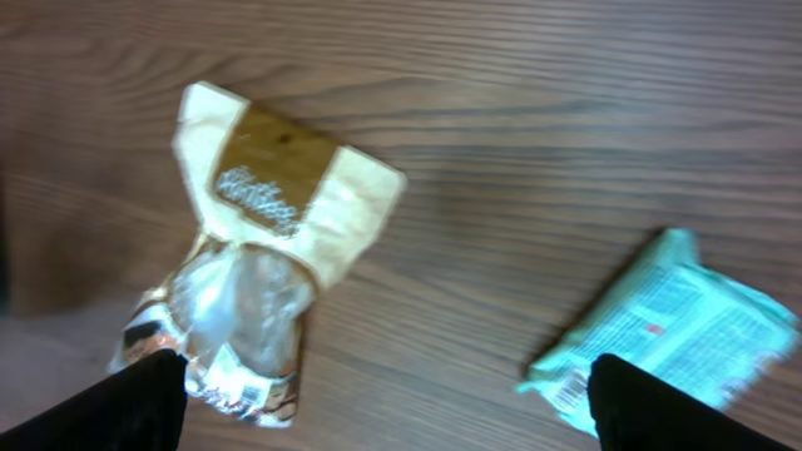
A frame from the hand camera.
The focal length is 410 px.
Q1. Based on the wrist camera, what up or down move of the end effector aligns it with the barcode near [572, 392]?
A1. Moving 110 mm down aligns it.

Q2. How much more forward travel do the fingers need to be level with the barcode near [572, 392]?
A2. Approx. 96 mm.

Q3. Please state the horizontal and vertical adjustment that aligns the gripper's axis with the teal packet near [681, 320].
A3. It's 136 mm to the right and 52 mm down.

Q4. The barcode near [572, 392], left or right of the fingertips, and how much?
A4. Just about 98 mm to the right.

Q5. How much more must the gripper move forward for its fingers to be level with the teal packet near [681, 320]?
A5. The teal packet near [681, 320] is 86 mm ahead.

